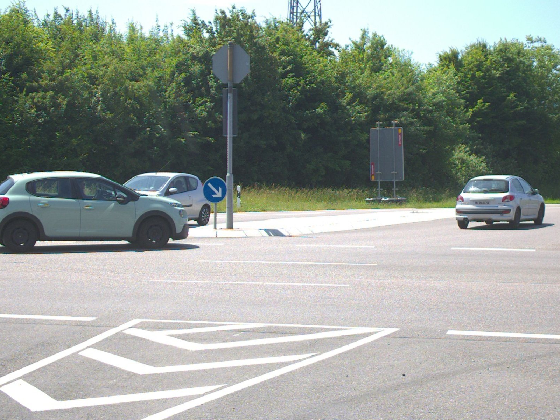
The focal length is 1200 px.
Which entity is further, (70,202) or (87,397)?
(70,202)

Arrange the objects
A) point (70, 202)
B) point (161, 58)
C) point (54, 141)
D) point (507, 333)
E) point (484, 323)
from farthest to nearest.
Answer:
point (161, 58) > point (54, 141) > point (70, 202) > point (484, 323) > point (507, 333)

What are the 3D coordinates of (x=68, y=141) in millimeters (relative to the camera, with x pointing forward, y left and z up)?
(56547, 9926, 3194)

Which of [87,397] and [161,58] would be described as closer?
[87,397]

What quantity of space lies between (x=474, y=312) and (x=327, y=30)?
2372 inches

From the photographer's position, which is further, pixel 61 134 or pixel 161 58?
pixel 161 58

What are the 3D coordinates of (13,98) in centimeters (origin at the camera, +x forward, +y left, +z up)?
(5630, 1245, 518)

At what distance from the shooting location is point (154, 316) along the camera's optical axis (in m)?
13.3

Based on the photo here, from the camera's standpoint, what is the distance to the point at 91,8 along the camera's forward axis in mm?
67513

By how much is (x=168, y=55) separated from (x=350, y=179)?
1208 cm

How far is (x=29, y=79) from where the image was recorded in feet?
196

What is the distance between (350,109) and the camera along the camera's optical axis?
65.9m

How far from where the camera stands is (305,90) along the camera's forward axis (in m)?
64.5

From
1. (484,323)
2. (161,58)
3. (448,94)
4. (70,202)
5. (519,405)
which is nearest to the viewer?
(519,405)

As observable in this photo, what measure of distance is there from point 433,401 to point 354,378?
117 centimetres

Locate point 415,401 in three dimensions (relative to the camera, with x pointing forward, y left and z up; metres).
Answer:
(8.42, -0.96, -1.34)

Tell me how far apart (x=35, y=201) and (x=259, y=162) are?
41455 millimetres

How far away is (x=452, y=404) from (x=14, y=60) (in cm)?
5303

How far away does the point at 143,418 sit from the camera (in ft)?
25.4

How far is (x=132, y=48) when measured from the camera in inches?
2383

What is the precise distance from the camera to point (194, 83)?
60.5 m

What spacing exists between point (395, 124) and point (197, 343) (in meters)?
58.9

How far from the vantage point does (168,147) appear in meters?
58.1
